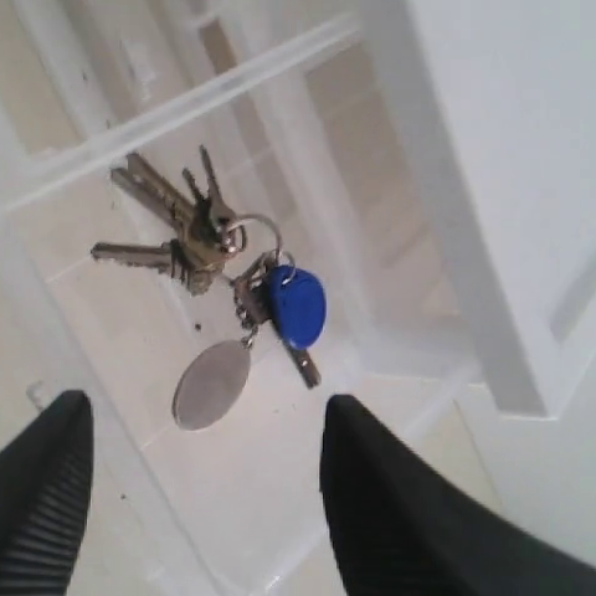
How far ahead of the fingertips, along the approach axis, is the blue fob at pixel [297, 307]? Use a full sentence.
The remaining forward travel before the fingers are even with the blue fob at pixel [297, 307] is 4.8 inches.
Gripper fingertips — closer to the drawer at pixel [236, 484] or the keys at pixel [185, 235]? Use a full sentence.
Between the drawer at pixel [236, 484] and the keys at pixel [185, 235], my fingertips are closest to the keys.
Does the blue fob at pixel [297, 307] appear on the right-hand side relative to the gripper? (yes/no)
Yes.
